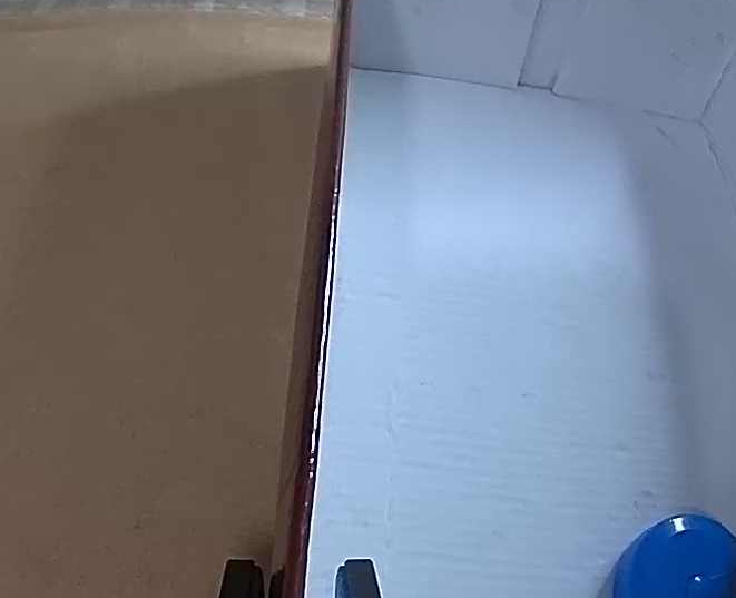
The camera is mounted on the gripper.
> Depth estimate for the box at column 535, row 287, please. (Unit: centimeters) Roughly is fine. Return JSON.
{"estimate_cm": 25}
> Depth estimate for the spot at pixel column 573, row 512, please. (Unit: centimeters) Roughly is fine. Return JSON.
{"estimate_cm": 20}
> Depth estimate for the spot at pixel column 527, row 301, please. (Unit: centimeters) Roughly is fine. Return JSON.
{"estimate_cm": 24}
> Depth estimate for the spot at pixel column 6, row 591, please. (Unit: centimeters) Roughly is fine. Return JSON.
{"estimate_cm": 17}
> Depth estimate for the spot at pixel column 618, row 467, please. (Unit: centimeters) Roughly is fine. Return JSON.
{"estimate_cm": 21}
